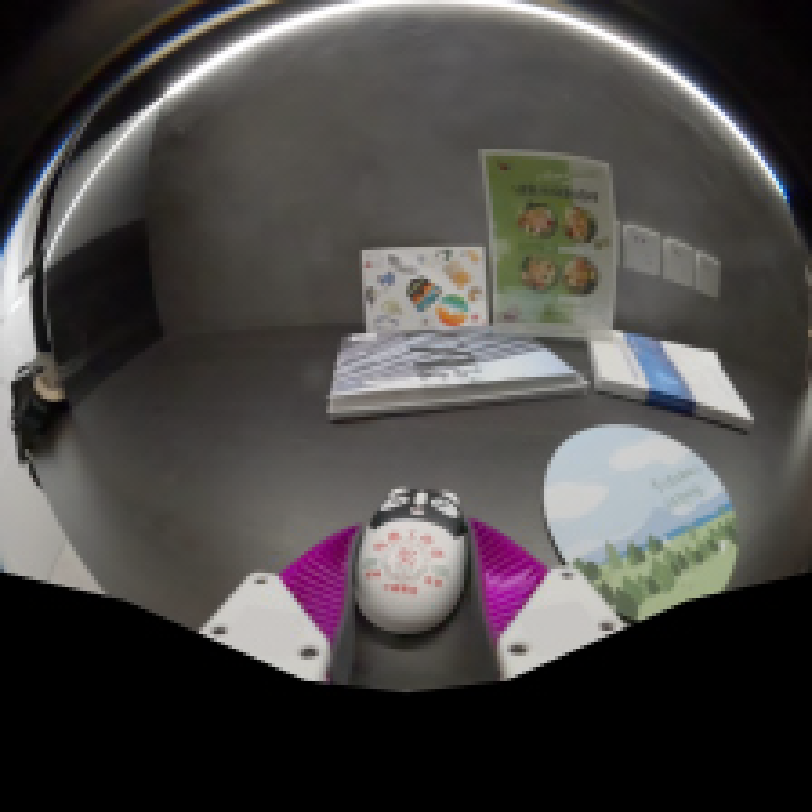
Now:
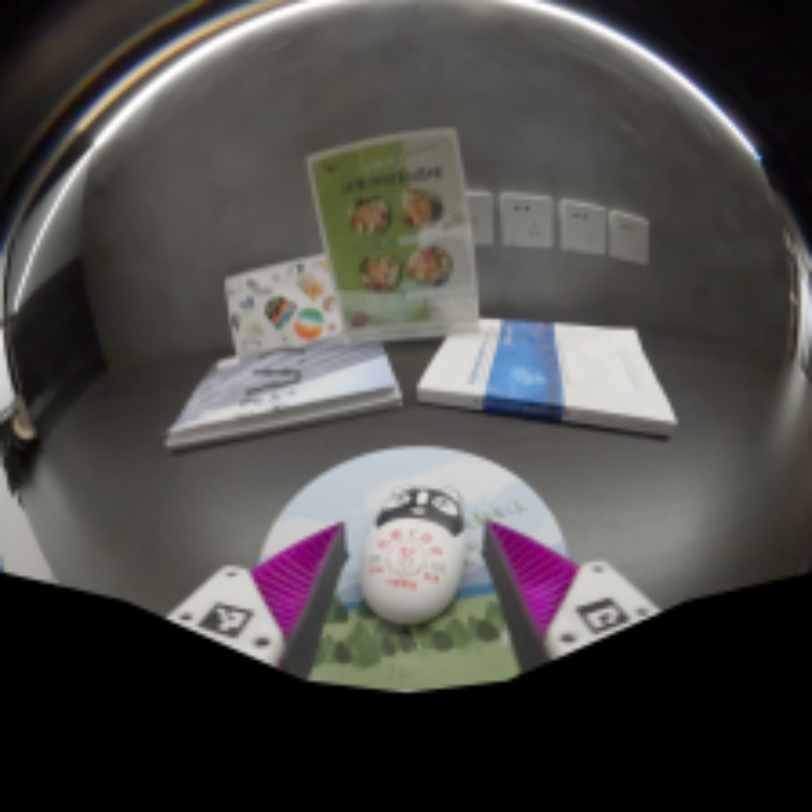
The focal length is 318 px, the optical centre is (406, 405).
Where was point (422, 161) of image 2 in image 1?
[584, 183]
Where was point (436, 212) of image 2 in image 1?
[592, 230]
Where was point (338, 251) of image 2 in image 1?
[505, 246]
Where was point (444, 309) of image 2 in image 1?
[584, 316]
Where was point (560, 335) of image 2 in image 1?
[668, 350]
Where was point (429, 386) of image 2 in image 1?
[609, 377]
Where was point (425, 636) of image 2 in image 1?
[688, 552]
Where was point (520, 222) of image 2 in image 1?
[638, 251]
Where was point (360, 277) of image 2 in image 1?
[520, 273]
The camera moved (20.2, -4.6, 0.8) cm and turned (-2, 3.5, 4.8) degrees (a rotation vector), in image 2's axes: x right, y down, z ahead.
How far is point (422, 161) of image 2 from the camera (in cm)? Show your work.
Match in image 1: (584, 183)
Lens distortion: too large to triangulate
Estimated depth ≈ 33.1 cm
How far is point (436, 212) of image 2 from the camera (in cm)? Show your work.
Match in image 1: (592, 230)
Lens distortion: too large to triangulate
Estimated depth ≈ 37.4 cm
